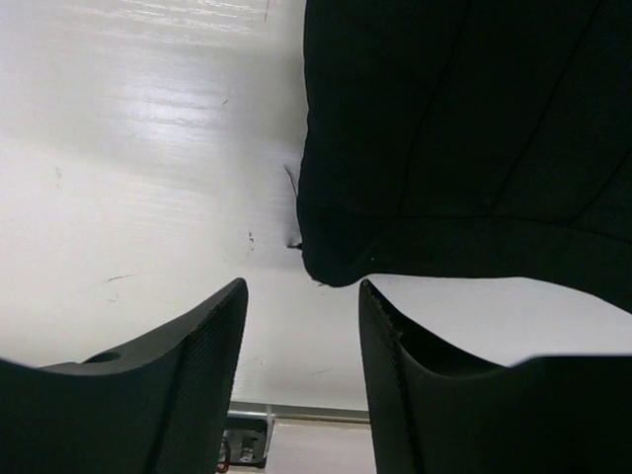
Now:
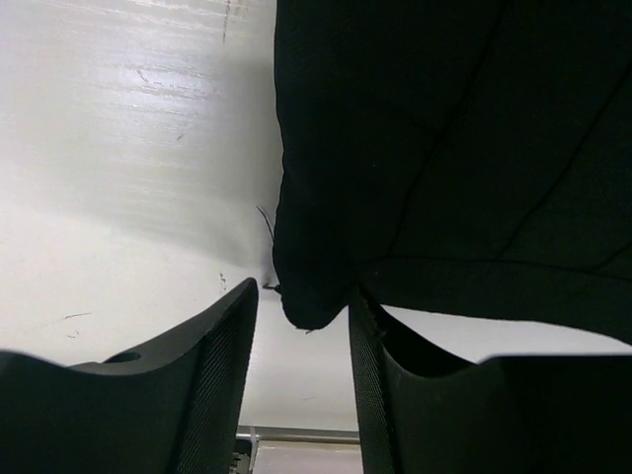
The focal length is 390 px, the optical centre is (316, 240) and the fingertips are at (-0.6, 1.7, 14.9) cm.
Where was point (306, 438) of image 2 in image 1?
[324, 418]
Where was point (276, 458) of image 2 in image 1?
[293, 438]
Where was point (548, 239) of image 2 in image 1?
[534, 191]
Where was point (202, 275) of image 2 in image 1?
[234, 233]
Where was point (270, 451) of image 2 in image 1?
[287, 430]
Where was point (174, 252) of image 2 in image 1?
[210, 210]
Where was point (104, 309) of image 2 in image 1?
[144, 271]
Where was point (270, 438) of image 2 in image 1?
[287, 417]
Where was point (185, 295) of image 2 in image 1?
[217, 255]
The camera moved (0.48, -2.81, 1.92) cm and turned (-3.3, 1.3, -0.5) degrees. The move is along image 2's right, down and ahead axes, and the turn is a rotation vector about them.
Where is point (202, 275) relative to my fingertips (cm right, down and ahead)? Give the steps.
Same point in image 1: (234, 233)
Lens distortion: small
Corrected for the turn = (234, 233) rotated by (3.3, -1.3, 0.5) degrees = (225, 210)
Parallax in y = 210 - 275 = -65 px
Pixels from centre = 210 - 240 = -30 px
Depth = (focal length * move down - pixels from centre * move ahead) / parallax = (390 * (-2.81) - (-30) * 1.92) / (-65) = (-1095.9 - (-57.6)) / (-65) = -1038.3 / (-65) = 16.0 cm
Right of the camera = (x - centre x) * depth / focal length = (202 - 316) * 16.0 / 390 = -4.7 cm
Down from the camera = (y - centre y) * depth / focal length = (275 - 240) * 16.0 / 390 = 1.4 cm
From the fingertips = (right, down, depth) - fingertips = (-4.7, 1.4, 16.0) - (-0.6, 1.7, 14.9) = (-4.1, -0.3, 1.1) cm
Between the fingers? maybe
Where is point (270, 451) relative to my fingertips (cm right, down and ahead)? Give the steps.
Same point in image 1: (287, 430)
Lens distortion: small
Corrected for the turn = (287, 430) rotated by (3.3, -1.3, 0.5) degrees = (277, 403)
Parallax in y = 403 - 451 = -48 px
Pixels from centre = 403 - 240 = 163 px
Depth = (focal length * move down - pixels from centre * move ahead) / parallax = (390 * (-2.81) - 163 * 1.92) / (-48) = (-1095.9 - 312.96) / (-48) = -1408.86 / (-48) = 29.4 cm
Right of the camera ≈ -3.5 cm
Down from the camera ≈ 16.1 cm
From the fingertips = (right, down, depth) - fingertips = (-3.5, 16.1, 29.4) - (-0.6, 1.7, 14.9) = (-2.9, 14.4, 14.5) cm
Between the fingers? no
